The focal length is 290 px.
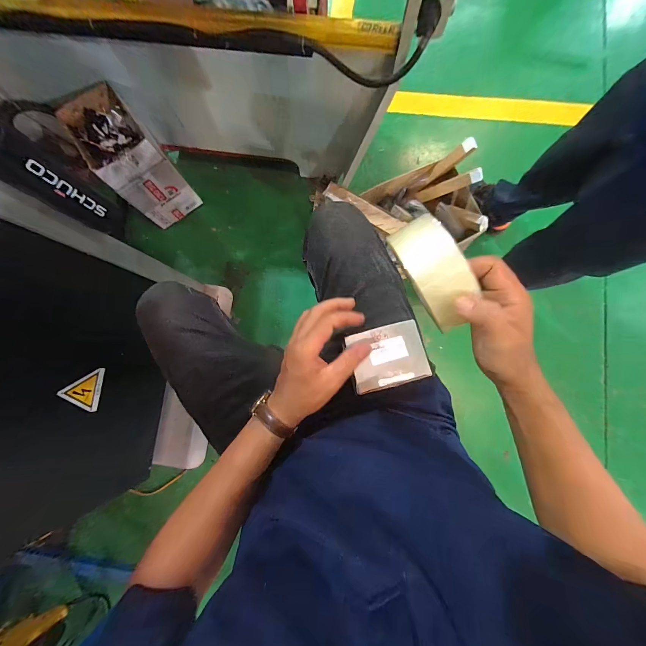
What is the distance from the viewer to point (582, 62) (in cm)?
144.4

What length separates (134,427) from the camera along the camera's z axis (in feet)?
3.017

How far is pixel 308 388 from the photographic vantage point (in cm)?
34.3

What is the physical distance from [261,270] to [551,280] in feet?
3.158

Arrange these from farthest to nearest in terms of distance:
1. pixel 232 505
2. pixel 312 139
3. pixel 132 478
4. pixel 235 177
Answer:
pixel 235 177 → pixel 312 139 → pixel 132 478 → pixel 232 505

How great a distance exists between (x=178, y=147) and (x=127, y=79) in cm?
23.3

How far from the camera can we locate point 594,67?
142.0cm

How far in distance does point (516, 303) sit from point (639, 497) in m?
1.618

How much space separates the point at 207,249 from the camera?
135.3 cm

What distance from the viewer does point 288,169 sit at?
4.272 ft

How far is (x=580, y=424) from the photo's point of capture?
46.73 inches

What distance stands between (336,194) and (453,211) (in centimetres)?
44.9

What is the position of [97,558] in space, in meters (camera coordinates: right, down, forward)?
(-1.003, 1.051, 1.300)

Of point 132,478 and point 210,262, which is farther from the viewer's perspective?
point 210,262

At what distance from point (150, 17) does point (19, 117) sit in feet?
2.679

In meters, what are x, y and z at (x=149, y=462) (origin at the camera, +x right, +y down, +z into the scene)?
(-0.568, 0.455, 0.954)

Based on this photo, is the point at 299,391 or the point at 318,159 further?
the point at 318,159

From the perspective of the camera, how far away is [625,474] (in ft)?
3.995

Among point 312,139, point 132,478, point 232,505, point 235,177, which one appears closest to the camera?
point 232,505

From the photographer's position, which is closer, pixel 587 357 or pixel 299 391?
pixel 299 391

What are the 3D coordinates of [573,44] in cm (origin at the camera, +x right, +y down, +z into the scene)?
(131.1, -145.8, 152.6)

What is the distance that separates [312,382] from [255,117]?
3.791ft

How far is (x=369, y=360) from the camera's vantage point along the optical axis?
0.410m
